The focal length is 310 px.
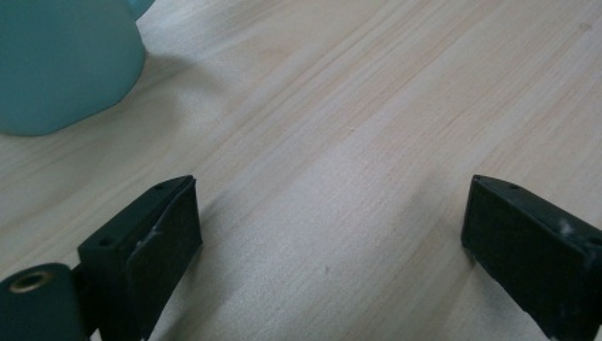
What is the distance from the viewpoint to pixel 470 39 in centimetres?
14.6

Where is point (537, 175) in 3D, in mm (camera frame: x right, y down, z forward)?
(86, 2, 111)

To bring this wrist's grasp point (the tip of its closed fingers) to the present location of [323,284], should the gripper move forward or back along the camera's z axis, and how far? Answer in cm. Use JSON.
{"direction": "back", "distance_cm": 1.9}

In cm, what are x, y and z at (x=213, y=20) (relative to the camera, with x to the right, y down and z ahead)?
(-4.4, -7.5, 15.2)

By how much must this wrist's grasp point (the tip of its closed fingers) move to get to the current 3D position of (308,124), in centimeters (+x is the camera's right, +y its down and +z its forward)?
(-0.7, -2.6, 0.9)

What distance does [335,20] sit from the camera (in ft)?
0.501

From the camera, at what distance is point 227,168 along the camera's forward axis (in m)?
0.113

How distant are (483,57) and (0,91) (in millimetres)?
187

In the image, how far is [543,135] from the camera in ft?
0.392

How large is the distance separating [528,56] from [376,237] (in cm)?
11.7

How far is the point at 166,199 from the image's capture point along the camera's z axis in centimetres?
7.3

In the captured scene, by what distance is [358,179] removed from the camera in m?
0.111

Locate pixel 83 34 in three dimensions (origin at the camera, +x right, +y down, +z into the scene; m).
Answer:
(-0.073, -0.046, 0.103)

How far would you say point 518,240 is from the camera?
6.9cm

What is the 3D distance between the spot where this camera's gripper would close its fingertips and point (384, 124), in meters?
0.036

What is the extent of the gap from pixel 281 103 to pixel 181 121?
41 mm

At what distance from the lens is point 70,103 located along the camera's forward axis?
11.4cm

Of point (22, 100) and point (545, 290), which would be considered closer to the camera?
point (545, 290)

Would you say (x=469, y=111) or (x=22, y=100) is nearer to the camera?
(x=22, y=100)

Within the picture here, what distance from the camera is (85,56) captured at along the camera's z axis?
106 mm

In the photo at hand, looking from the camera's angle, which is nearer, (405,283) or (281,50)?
(405,283)

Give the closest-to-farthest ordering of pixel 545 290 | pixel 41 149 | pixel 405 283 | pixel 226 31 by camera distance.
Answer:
pixel 545 290 < pixel 405 283 < pixel 41 149 < pixel 226 31

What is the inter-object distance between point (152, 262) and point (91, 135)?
8.2 cm

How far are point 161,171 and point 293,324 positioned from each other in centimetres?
7.0

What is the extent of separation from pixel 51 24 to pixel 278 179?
8.5 centimetres

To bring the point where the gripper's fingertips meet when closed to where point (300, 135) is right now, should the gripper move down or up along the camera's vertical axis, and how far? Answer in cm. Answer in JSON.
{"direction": "up", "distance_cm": 2.1}

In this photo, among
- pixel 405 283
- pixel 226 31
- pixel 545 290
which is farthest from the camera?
pixel 226 31
